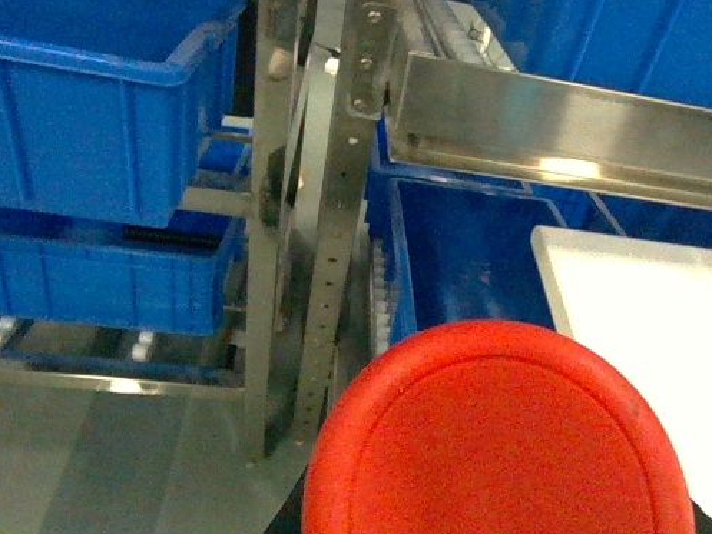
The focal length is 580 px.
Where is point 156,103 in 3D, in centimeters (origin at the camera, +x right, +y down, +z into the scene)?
(-17.1, -14.2, 51.5)

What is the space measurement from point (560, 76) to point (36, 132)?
18.09 inches

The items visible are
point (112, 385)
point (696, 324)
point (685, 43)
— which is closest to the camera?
point (685, 43)

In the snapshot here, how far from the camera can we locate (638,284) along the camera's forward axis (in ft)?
1.929

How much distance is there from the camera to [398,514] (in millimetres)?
65

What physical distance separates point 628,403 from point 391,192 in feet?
3.344

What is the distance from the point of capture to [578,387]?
0.209 ft

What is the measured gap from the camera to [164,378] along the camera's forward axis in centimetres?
97.5

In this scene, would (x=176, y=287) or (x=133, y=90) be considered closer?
(x=133, y=90)

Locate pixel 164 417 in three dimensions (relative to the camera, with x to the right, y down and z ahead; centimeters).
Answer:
(-37.6, 29.7, 118.4)

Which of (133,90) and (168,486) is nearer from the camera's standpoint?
(133,90)

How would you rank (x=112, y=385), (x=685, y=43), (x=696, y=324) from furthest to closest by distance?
(x=112, y=385) > (x=696, y=324) > (x=685, y=43)

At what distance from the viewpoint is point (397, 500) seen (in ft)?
0.214

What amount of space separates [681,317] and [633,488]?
585mm

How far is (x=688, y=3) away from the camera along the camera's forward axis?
44.6cm

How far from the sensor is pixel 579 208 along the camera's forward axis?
48.42 inches

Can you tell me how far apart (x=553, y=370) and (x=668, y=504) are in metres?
0.019

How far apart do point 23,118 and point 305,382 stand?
2.052 feet

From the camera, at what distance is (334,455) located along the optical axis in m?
0.067

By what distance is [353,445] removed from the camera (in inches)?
2.55

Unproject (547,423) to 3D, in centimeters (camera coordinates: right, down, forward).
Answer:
(2.2, 1.8, 6.4)

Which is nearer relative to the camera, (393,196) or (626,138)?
(626,138)

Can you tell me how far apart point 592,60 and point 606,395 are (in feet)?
1.625
